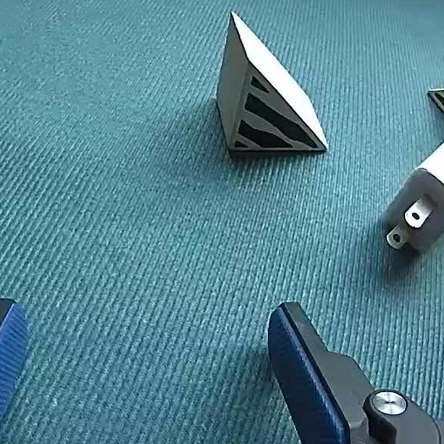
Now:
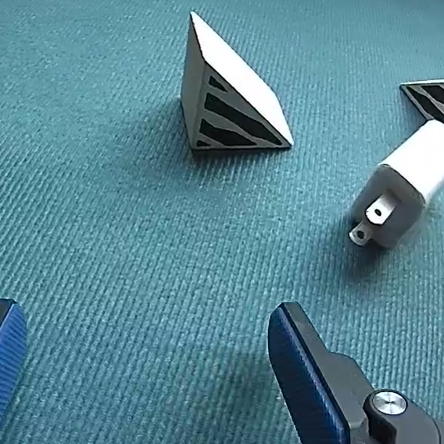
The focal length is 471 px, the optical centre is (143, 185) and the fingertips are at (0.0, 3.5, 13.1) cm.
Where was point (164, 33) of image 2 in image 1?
[197, 34]
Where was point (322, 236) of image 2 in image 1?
[358, 239]
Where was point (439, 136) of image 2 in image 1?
out of view
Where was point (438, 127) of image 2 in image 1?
out of view
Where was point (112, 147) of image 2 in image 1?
[149, 146]
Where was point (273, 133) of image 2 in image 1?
[310, 136]
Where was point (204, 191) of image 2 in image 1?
[242, 192]
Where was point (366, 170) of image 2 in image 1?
[400, 175]
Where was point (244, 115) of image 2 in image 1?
[283, 117]
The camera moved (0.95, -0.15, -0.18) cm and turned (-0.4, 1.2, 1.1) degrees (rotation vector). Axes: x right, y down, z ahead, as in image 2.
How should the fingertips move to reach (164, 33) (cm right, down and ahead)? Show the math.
In image 1: (197, 34)
Lens distortion: too large to triangulate
Estimated depth ≈ 21.9 cm
Right of the camera ≈ 1.0 cm
Down from the camera ≈ -7.3 cm
From the fingertips = (right, down, depth) - fingertips = (1.0, -7.3, 21.9) - (0.0, 3.5, 13.1) = (1.0, -10.8, 8.8) cm
Between the fingers? no
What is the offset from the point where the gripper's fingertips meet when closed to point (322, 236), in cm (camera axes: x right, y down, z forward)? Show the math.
In image 1: (358, 239)
Lens distortion: too large to triangulate
Estimated depth ≈ 15.3 cm
Right of the camera ≈ 6.1 cm
Down from the camera ≈ 1.7 cm
From the fingertips = (right, down, depth) - fingertips = (6.1, 1.7, 15.3) - (0.0, 3.5, 13.1) = (6.1, -1.8, 2.2) cm
Between the fingers? no
